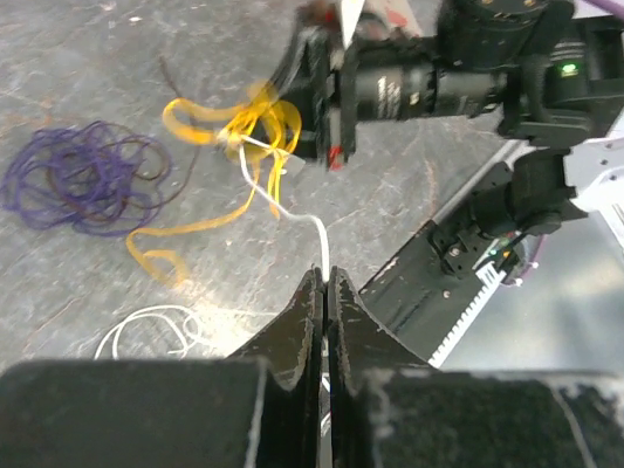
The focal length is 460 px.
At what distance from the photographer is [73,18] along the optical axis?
0.41 metres

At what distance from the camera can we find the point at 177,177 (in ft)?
1.40

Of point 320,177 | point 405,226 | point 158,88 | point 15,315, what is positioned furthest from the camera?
point 405,226

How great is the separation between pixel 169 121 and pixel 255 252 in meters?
0.15

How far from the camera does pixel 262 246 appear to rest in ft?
1.49

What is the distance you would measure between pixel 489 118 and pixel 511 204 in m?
0.20

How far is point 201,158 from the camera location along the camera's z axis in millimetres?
443

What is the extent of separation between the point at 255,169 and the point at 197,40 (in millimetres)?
146

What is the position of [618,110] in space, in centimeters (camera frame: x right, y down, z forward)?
(20.1, -8.1, 28.7)

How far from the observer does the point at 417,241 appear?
0.55 meters

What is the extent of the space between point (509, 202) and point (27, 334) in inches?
19.46

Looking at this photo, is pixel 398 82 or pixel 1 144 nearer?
pixel 398 82

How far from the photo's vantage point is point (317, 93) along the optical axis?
11.63 inches

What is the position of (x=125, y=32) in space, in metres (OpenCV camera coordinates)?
(-0.176, -0.191, 0.433)

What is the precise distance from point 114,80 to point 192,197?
0.417 ft

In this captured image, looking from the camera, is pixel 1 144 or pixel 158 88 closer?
pixel 1 144

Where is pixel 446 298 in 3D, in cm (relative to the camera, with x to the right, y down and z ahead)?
(16.1, 7.8, 54.4)

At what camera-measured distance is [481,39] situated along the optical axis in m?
0.25

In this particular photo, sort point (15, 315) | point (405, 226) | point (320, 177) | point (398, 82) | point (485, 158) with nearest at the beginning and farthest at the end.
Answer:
point (398, 82)
point (15, 315)
point (320, 177)
point (405, 226)
point (485, 158)

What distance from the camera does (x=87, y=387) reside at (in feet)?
0.11

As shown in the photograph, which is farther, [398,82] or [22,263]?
[22,263]

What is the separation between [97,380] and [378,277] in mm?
486

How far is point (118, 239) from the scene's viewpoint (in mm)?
393
